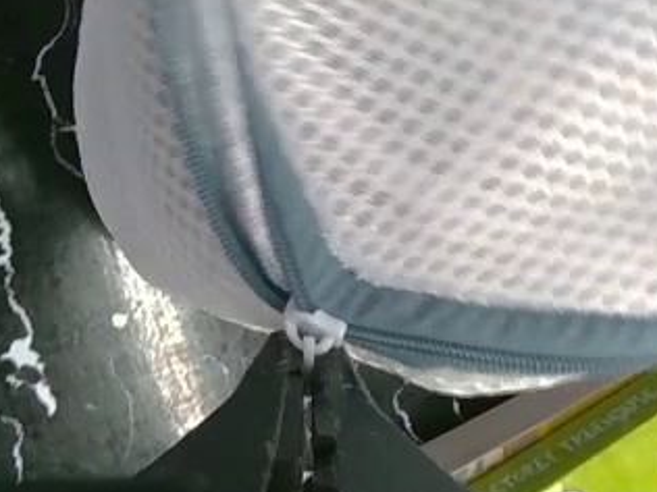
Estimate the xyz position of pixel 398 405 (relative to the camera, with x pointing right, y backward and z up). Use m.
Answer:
(0.026, -0.306, -0.060)

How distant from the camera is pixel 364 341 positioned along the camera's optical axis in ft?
0.430

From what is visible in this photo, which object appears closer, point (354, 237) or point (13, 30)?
point (354, 237)

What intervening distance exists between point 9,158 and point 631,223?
0.178 meters

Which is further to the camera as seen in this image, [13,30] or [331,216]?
[13,30]

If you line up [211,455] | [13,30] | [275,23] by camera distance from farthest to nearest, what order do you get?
[13,30] > [275,23] > [211,455]

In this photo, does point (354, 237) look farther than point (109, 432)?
No

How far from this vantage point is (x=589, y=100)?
12.4 centimetres

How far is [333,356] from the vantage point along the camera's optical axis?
0.126 m

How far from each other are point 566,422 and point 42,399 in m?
0.191

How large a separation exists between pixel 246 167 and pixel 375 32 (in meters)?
0.029

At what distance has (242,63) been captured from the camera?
12.3 centimetres

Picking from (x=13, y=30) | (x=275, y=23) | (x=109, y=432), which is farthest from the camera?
(x=109, y=432)

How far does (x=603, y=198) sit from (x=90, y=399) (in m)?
0.185

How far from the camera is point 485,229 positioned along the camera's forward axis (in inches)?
4.98

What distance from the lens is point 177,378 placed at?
26.8cm

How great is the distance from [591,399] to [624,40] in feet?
0.724

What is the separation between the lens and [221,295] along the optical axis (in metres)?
0.150

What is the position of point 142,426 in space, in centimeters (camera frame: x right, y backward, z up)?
(-6.1, -26.5, -5.9)

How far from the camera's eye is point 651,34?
12.3 cm

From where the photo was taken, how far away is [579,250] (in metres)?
0.127

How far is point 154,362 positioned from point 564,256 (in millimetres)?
170

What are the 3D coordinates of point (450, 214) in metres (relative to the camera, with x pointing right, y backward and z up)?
(0.019, -0.126, 0.005)
